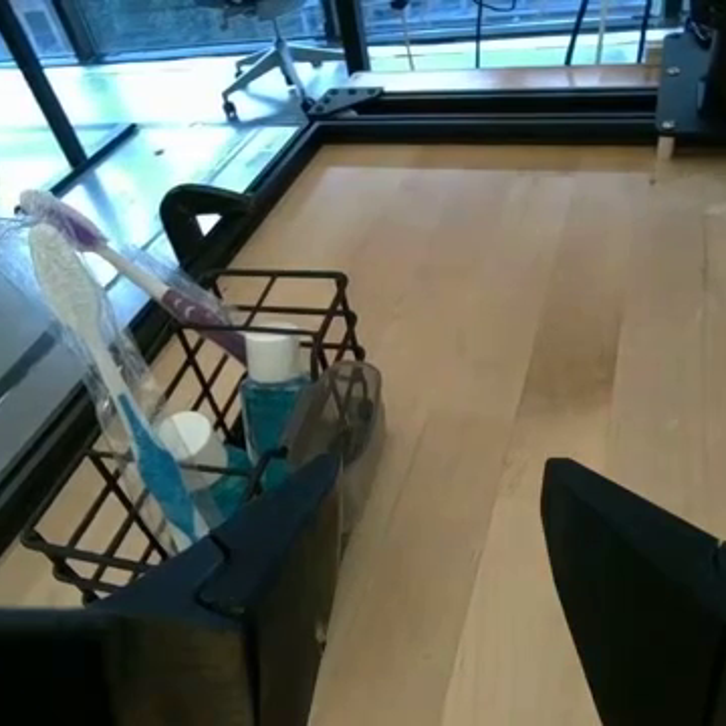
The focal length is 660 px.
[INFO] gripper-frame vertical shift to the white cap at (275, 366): Down 0.038 m.
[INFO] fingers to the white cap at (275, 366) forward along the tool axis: 0.163 m.
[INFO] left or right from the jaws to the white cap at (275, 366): Left.
